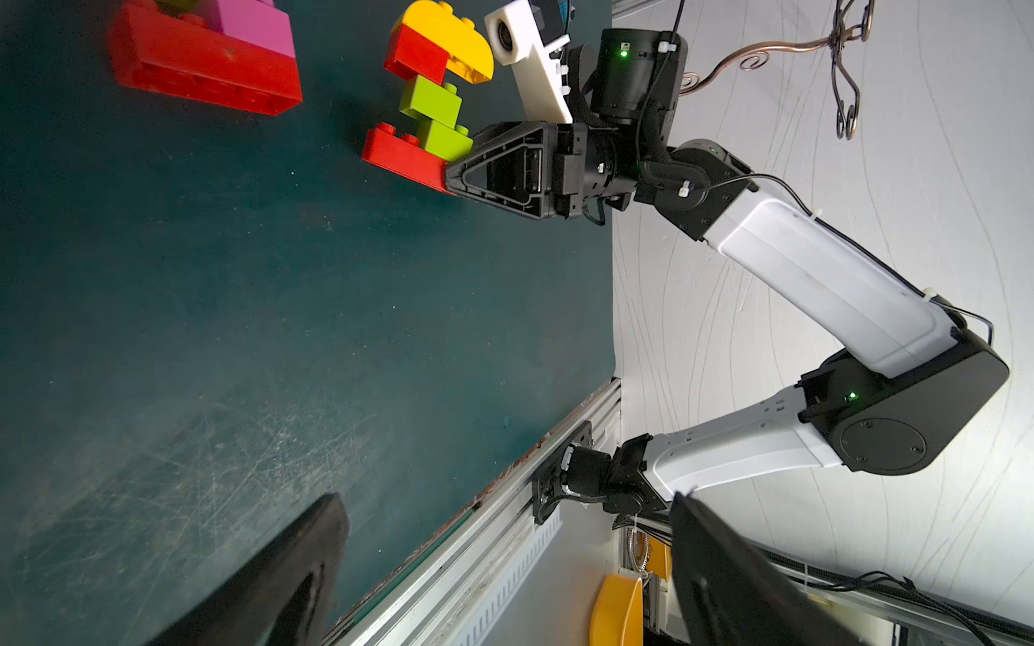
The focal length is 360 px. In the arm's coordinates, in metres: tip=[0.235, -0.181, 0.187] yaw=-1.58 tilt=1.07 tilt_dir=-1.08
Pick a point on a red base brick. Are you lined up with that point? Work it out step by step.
Red base brick: pixel (400, 154)
Where the gripper would land if lowered vertically: (227, 412)
Gap right in the picture ≈ 0.078 m
Gap up in the picture ≈ 0.139 m
Picture right, in the arm's axes = (cos(yaw), sin(yaw)) = (cos(-1.58), sin(-1.58)) = (-0.009, -1.000)
Picture up, in the arm's axes = (-sin(yaw), cos(yaw)) = (1.000, -0.009)
Move = gap right × picture right + gap up × picture up = 0.078 × (-0.009, -1.000) + 0.139 × (1.000, -0.009) = (0.138, -0.079) m
Target = tip + move = (0.235, -0.181) + (0.138, -0.079) = (0.373, -0.260) m
Distance to move = √(0.138² + (-0.079)²) = 0.159 m
Lined up (within 0.02 m)? 0.159 ≥ 0.02, so no
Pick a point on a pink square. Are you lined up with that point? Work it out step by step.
Pink square: pixel (251, 25)
Where the gripper would land if lowered vertically: (227, 412)
Gap right in the picture ≈ -0.001 m
Gap up in the picture ≈ 0.169 m
Picture right, in the arm's axes = (cos(yaw), sin(yaw)) = (cos(-1.58), sin(-1.58)) = (-0.009, -1.000)
Picture up, in the arm's axes = (-sin(yaw), cos(yaw)) = (1.000, -0.009)
Move = gap right × picture right + gap up × picture up = -0.001 × (-0.009, -1.000) + 0.169 × (1.000, -0.009) = (0.169, -0.001) m
Target = tip + move = (0.235, -0.181) + (0.169, -0.001) = (0.404, -0.182) m
Distance to move = √(0.169² + (-0.001)²) = 0.169 m
Lined up (within 0.02 m)? 0.169 ≥ 0.02, so no
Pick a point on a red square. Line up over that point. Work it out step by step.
Red square: pixel (418, 53)
Where the gripper would land if lowered vertically: (227, 412)
Gap right in the picture ≈ 0.075 m
Gap up in the picture ≈ 0.189 m
Picture right, in the arm's axes = (cos(yaw), sin(yaw)) = (cos(-1.58), sin(-1.58)) = (-0.009, -1.000)
Picture up, in the arm's axes = (-sin(yaw), cos(yaw)) = (1.000, -0.009)
Move = gap right × picture right + gap up × picture up = 0.075 × (-0.009, -1.000) + 0.189 × (1.000, -0.009) = (0.188, -0.077) m
Target = tip + move = (0.235, -0.181) + (0.188, -0.077) = (0.423, -0.258) m
Distance to move = √(0.188² + (-0.077)²) = 0.203 m
Lined up before the move (within 0.02 m)? 0.203 ≥ 0.02, so no
